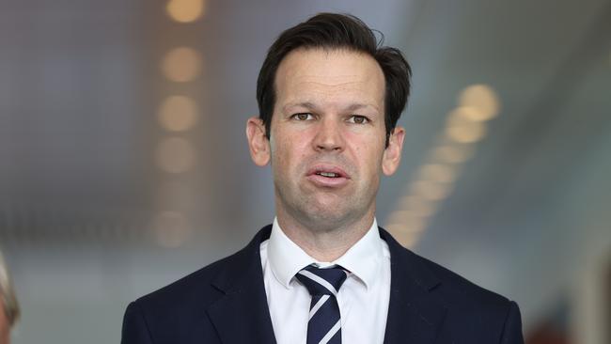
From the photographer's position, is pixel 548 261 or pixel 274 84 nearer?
pixel 274 84

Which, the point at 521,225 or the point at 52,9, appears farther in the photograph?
the point at 521,225

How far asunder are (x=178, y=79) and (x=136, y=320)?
940 centimetres

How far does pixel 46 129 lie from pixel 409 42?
11.1 ft

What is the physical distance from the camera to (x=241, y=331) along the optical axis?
5.40m

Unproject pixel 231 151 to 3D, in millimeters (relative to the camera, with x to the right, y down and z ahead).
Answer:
(-469, -128, 16703)

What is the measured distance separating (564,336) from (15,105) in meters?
5.70

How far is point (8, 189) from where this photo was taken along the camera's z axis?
701 inches

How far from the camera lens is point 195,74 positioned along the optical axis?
14734 millimetres

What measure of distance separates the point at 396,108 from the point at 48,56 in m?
8.64

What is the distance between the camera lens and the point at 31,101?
15.5 metres

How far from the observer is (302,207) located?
546 cm

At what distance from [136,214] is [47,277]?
334 cm

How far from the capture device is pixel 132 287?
68.0ft

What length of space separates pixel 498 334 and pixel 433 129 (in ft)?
33.8

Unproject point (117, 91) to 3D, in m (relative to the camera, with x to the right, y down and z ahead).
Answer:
(-1.08, -0.46, 15.03)

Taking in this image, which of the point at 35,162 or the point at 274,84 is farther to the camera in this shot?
the point at 35,162

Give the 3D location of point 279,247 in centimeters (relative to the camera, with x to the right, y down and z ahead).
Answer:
(-6, 16, 559)

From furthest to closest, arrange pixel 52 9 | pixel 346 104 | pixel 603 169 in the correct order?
1. pixel 603 169
2. pixel 52 9
3. pixel 346 104

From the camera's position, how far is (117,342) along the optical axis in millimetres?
21234

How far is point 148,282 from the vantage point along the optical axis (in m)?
20.3

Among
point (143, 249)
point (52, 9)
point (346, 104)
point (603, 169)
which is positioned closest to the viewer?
point (346, 104)

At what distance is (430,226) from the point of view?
1939 cm
